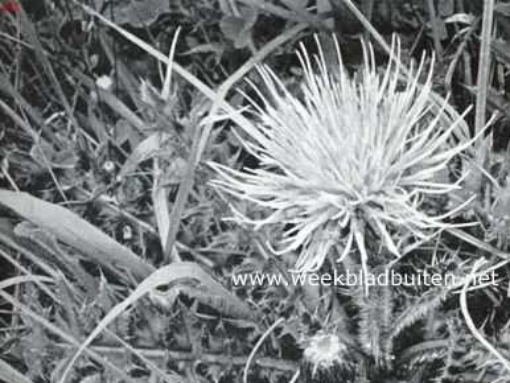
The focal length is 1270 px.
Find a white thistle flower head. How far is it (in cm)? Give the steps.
Pixel: (346, 159)
Edge pixels: (233, 209), (457, 114)
Size in pixels = sqrt((457 - 233)^2 + (209 - 114)^2) = 243 px
Real size: about 4.0 cm
Depth = focal length * real size / size in pixels = 1270 * 4.0 / 243 = 20.9 cm
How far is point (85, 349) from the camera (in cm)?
21.8
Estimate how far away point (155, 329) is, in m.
0.22
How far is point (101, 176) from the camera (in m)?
0.23
